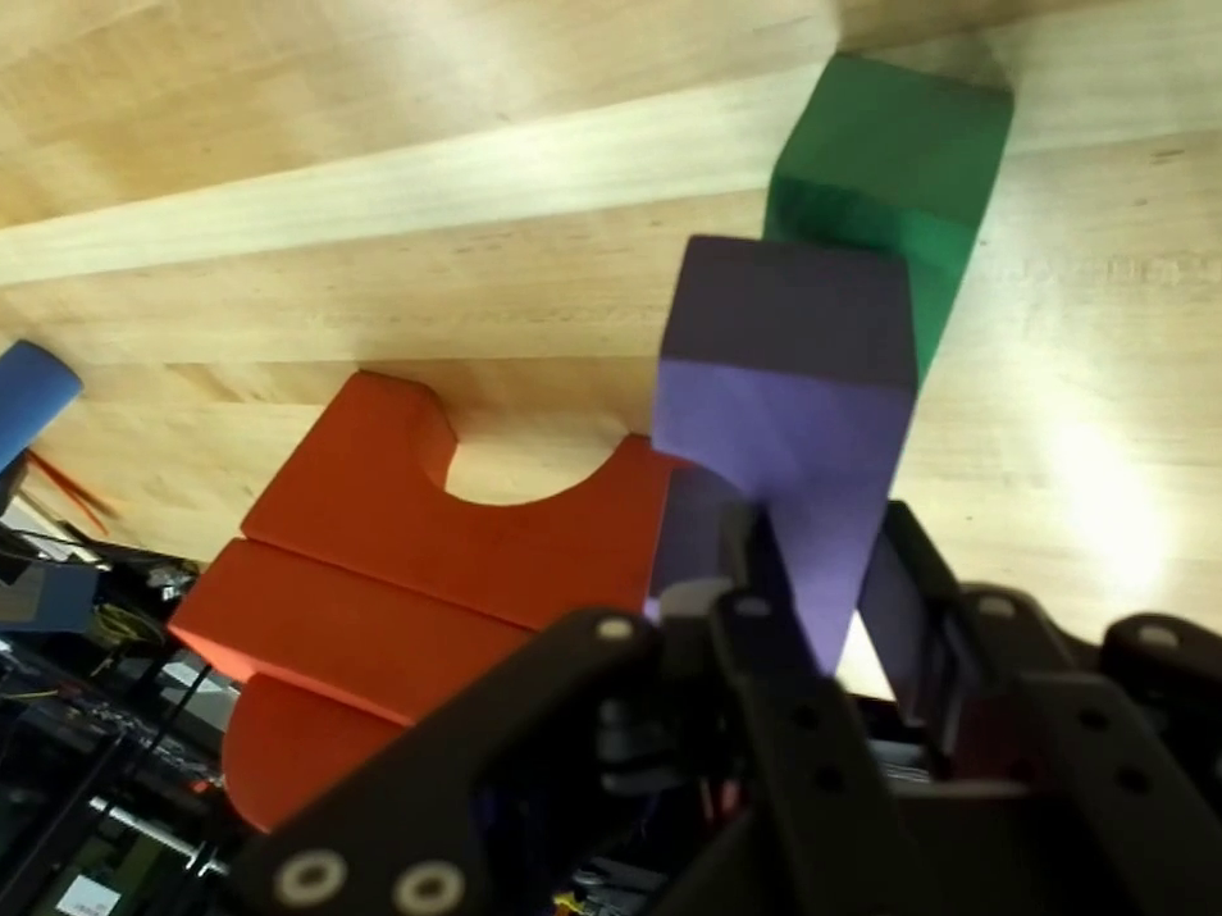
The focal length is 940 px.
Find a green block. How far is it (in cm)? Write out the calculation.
Position in the image: (896, 141)
Opposite edges: (774, 170), (977, 239)
Apparent size = √((977 − 774)² + (239 − 170)²) = 214 px
True size ≈ 3.5 cm
Depth = focal length × true size ÷ apparent size = 940 × 3.5 ÷ 214 = 15.4 cm
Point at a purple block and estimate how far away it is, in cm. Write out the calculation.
Position in the image: (785, 370)
Opposite edges: (653, 413), (894, 473)
Apparent size = √((894 − 653)² + (473 − 413)²) = 248 px
True size ≈ 3.8 cm
Depth = focal length × true size ÷ apparent size = 940 × 3.8 ÷ 248 = 14.4 cm
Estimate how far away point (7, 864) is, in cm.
391.3
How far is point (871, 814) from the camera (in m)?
0.08
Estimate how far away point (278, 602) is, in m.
0.29
